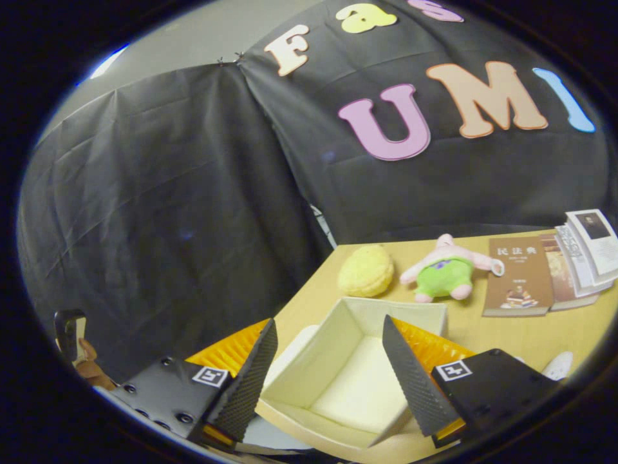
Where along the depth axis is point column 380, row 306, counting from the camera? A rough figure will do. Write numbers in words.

Twelve inches

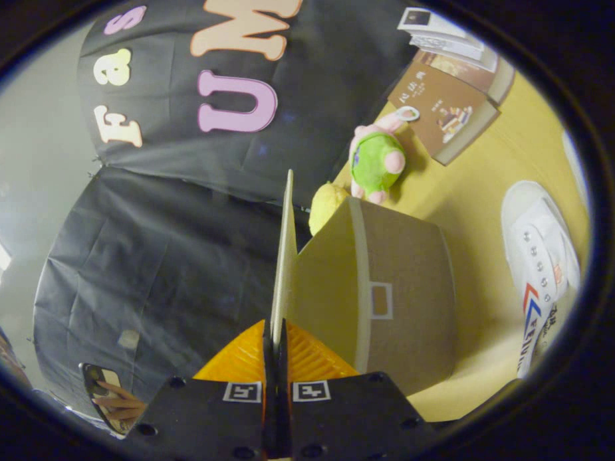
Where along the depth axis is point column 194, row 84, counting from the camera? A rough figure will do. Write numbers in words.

Twenty-one inches

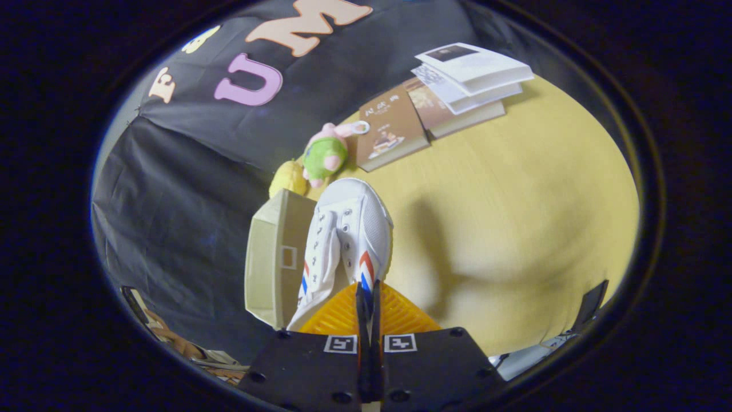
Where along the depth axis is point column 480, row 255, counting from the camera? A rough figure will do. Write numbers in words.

Nine inches

